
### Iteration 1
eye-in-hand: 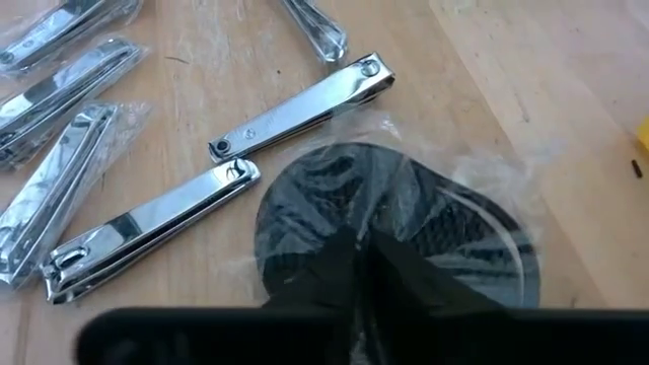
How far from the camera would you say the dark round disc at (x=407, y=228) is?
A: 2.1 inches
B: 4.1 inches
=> B
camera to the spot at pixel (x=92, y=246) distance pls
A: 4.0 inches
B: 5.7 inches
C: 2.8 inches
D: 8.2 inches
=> A
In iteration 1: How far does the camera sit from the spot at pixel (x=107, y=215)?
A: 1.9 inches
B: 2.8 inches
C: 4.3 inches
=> C

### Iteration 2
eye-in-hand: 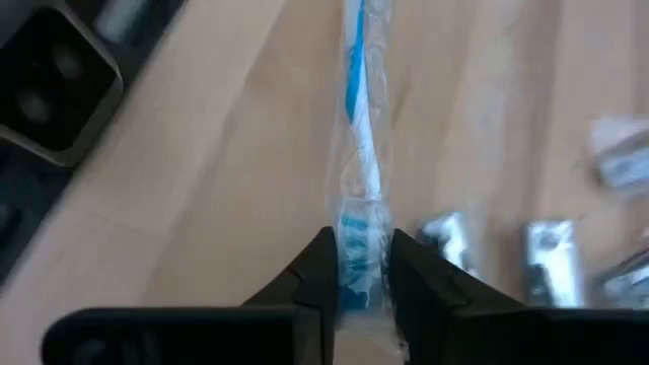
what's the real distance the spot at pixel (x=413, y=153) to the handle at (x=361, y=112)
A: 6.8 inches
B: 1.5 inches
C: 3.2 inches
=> B

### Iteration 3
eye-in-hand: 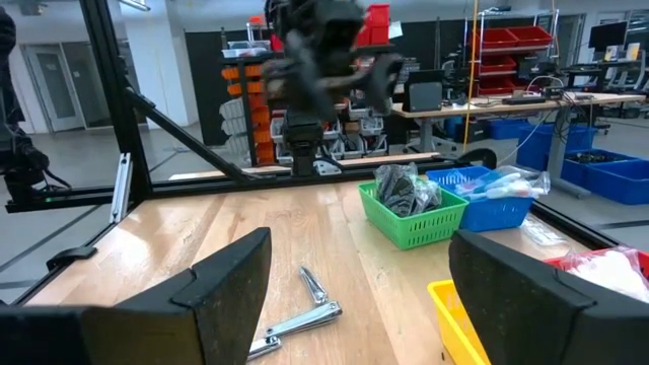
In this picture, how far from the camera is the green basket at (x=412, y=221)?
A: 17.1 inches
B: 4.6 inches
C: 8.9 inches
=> A
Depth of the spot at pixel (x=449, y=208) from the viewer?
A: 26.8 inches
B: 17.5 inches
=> B
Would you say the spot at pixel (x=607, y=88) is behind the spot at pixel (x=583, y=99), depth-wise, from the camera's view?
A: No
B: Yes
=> B

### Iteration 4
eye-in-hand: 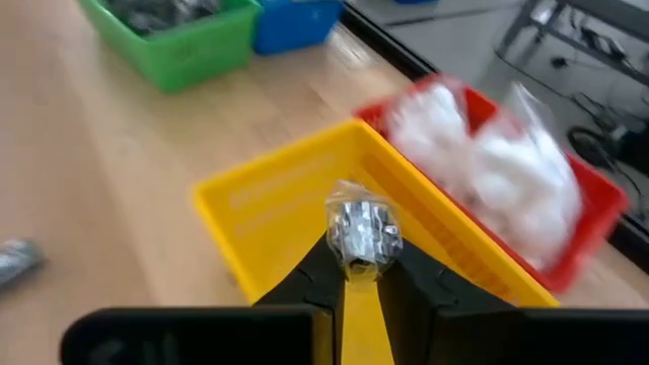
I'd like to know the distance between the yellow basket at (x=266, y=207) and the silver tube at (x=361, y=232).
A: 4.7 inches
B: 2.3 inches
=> A
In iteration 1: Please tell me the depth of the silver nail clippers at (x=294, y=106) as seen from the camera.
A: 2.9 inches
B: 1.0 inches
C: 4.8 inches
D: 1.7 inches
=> C

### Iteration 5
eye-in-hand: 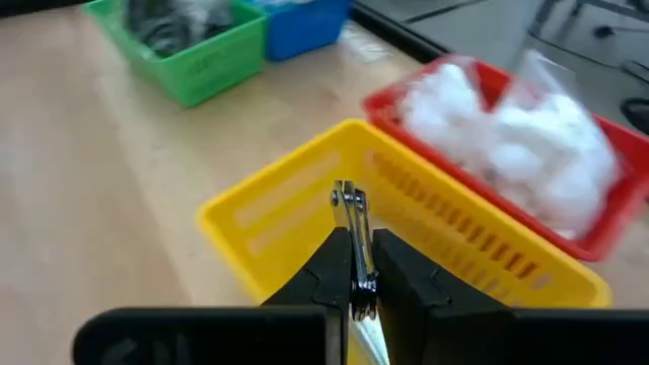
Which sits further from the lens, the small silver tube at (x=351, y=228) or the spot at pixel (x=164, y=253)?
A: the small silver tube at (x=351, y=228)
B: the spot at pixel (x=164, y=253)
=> B
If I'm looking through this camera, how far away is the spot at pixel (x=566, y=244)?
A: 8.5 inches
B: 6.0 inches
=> B
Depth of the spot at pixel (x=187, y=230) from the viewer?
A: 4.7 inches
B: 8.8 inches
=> B
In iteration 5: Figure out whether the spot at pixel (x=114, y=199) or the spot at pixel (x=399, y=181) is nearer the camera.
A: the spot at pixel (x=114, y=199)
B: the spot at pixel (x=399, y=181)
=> B

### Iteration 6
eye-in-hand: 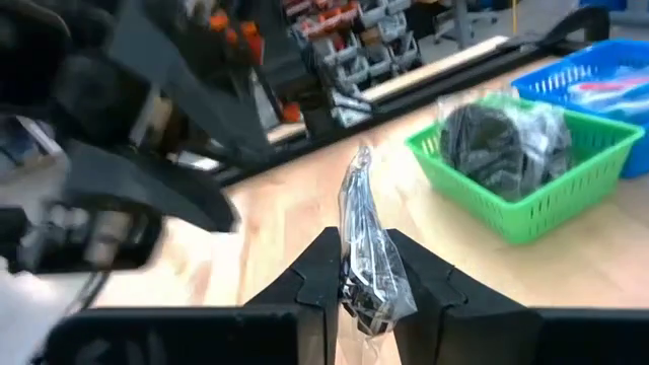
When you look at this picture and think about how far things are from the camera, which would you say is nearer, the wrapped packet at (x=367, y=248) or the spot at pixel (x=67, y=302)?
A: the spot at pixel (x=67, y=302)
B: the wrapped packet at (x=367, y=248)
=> B
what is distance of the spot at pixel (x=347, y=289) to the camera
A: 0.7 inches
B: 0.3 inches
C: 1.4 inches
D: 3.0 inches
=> D
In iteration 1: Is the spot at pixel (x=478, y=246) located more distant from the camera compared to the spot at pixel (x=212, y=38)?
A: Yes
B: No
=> B
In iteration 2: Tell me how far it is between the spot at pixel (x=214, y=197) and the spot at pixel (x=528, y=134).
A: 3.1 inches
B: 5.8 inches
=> B
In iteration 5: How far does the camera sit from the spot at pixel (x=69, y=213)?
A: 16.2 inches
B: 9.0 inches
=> B
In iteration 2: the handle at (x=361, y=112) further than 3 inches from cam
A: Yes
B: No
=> A
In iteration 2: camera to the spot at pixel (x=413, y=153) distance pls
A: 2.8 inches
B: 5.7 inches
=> B
